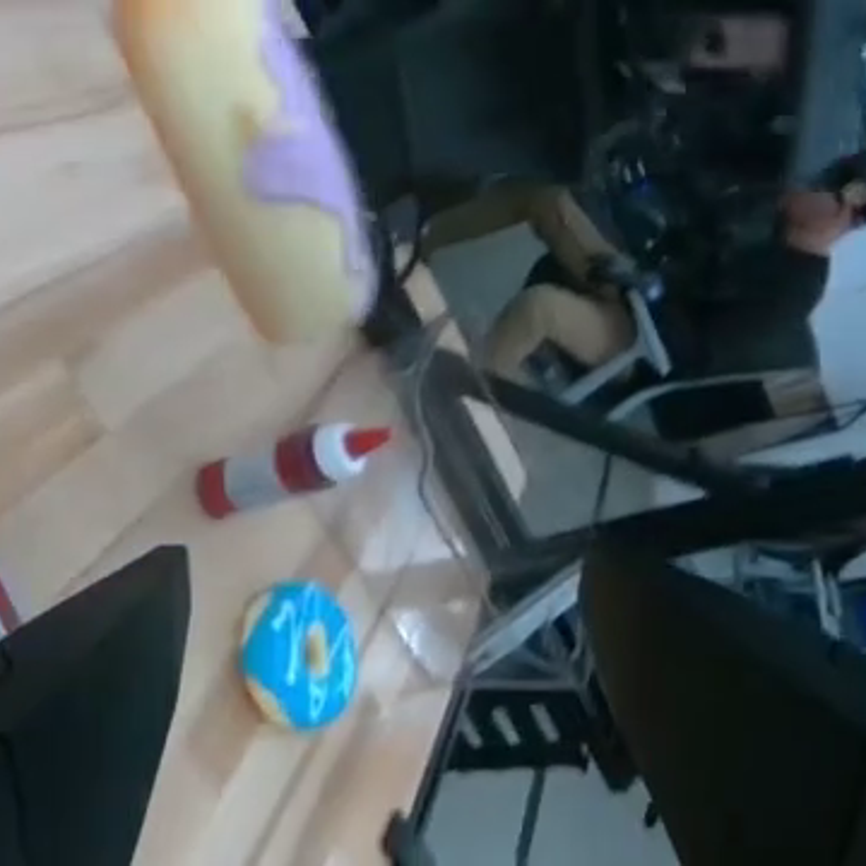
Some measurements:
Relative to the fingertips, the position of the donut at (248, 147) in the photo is higher.
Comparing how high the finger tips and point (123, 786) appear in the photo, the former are higher.
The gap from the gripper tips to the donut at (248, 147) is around 2.9 inches.
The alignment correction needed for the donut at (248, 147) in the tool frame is 0.9 inches left and 2.2 inches up.
